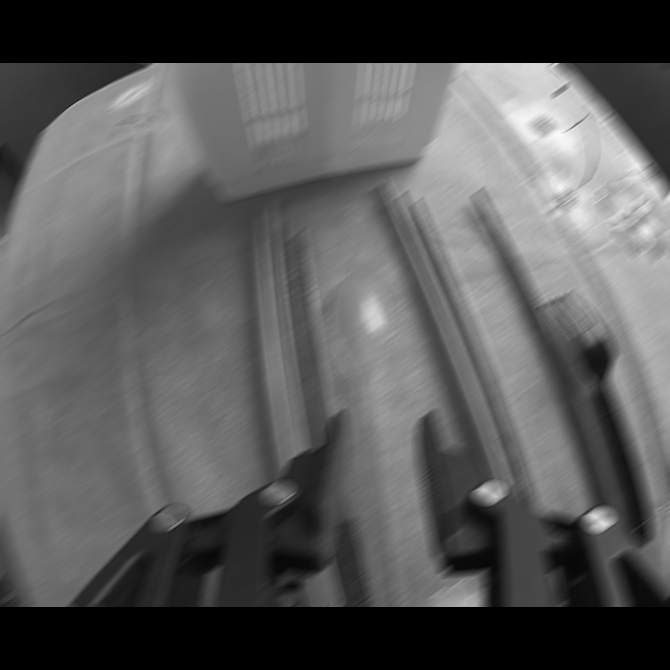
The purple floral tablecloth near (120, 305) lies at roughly 18.1 cm from the camera.
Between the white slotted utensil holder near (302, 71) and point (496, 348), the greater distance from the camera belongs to point (496, 348).
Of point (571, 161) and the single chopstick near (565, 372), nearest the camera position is the single chopstick near (565, 372).
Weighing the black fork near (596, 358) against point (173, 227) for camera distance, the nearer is the black fork near (596, 358).
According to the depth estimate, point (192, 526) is 7.3 cm from the camera.
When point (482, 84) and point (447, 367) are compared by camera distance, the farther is point (482, 84).
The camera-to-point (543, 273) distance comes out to 18.1 cm.
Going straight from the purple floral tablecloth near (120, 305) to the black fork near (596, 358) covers 26.4 cm.
